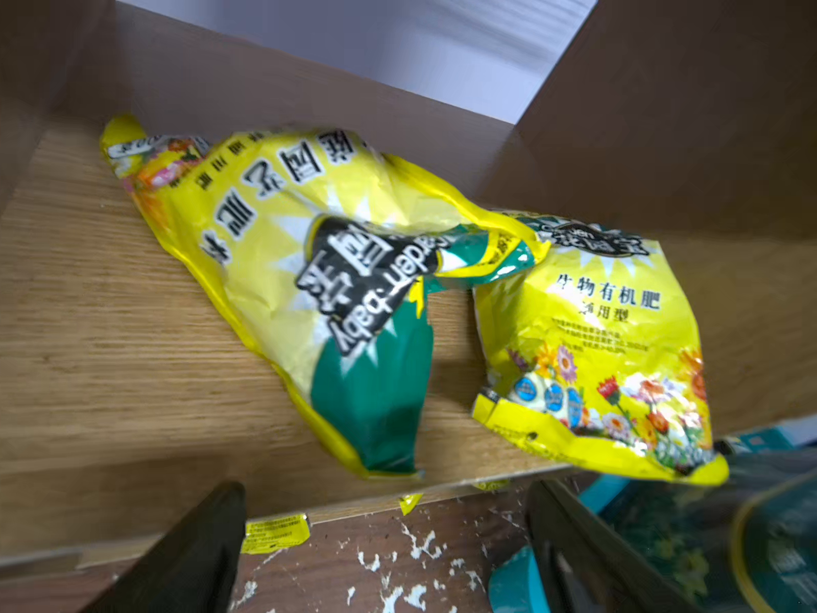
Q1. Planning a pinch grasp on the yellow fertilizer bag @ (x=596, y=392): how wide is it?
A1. around 9.1 cm

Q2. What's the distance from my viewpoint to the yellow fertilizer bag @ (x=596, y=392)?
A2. around 13.3 cm

